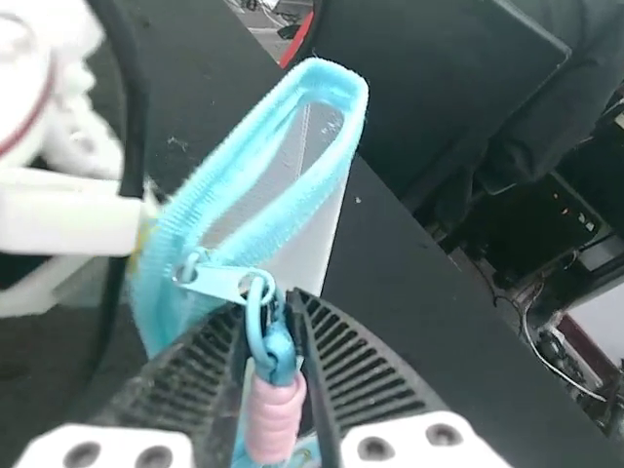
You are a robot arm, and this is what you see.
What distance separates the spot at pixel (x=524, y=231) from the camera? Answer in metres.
~1.382 m

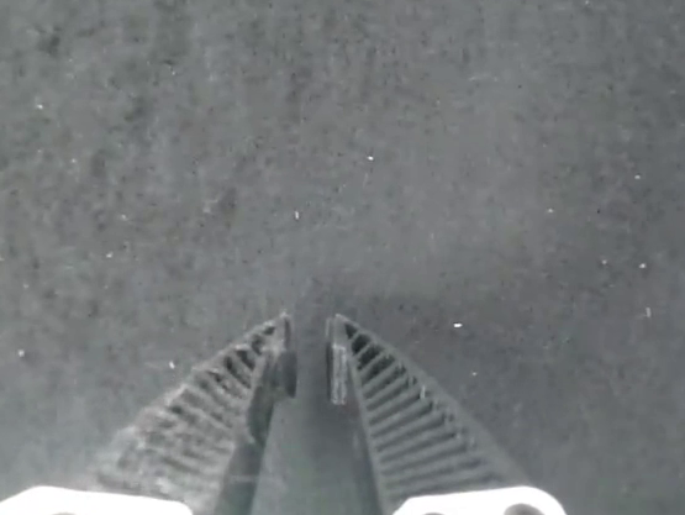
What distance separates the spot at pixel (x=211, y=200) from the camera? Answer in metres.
~0.156 m

